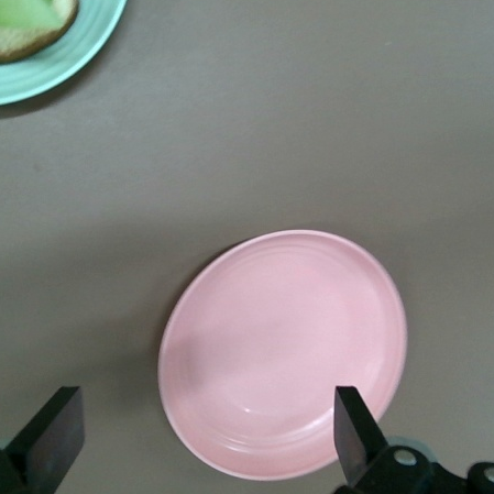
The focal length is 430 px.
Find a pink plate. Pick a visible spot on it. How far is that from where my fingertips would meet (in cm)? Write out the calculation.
Where the fingertips would meet: at (210, 395), depth ≈ 16.4 cm
Pink plate: at (293, 317), depth ≈ 34.0 cm
Ahead = object depth - fingertip depth = 34.0 - 16.4 = 17.6 cm
Right of the fingertips ≈ 5.5 cm
Down from the fingertips ≈ 0.4 cm
Straight-line distance = √(ahead² + right² + down²) = √(17.6² + 5.5² + 0.4²) = 18.4 cm
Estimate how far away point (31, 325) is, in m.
0.289
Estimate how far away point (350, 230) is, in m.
0.346
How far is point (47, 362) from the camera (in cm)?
29.5
